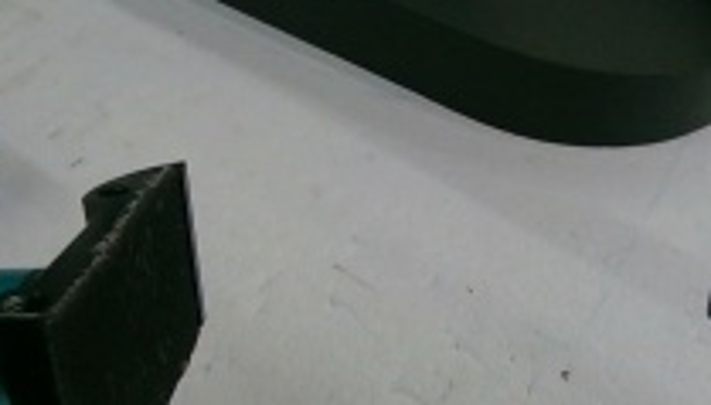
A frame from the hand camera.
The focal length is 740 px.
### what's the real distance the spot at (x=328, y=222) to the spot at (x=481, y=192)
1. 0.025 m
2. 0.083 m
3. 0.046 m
3. 0.046 m

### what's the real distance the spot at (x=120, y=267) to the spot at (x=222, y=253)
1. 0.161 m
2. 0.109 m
2. 0.109 m

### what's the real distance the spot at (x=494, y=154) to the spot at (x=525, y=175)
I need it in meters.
0.012 m

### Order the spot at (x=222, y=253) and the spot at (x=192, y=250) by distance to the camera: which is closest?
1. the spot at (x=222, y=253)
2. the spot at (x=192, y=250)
2. the spot at (x=192, y=250)

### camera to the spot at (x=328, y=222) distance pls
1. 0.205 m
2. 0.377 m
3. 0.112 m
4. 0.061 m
1. 0.205 m

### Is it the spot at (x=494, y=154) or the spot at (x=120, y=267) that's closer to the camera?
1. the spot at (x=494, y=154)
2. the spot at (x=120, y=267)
2. the spot at (x=120, y=267)

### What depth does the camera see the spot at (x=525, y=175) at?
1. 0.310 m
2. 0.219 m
2. 0.219 m

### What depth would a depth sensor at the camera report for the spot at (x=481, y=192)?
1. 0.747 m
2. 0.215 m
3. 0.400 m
2. 0.215 m

